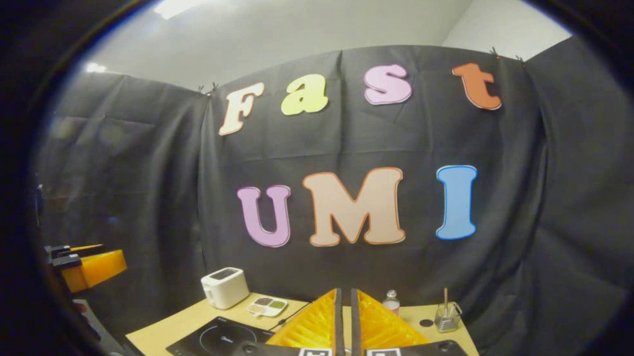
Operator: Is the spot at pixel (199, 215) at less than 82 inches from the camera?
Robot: Yes.
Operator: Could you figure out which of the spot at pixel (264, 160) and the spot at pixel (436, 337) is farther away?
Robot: spot at pixel (264, 160)
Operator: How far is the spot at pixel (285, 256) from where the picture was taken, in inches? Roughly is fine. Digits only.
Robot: 33
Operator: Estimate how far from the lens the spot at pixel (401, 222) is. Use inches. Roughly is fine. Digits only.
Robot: 27
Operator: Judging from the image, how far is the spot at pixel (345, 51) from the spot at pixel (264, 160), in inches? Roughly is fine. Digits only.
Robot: 28
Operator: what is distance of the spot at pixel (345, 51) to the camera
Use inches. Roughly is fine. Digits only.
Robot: 33
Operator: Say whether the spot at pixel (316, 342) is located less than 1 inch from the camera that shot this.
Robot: No.
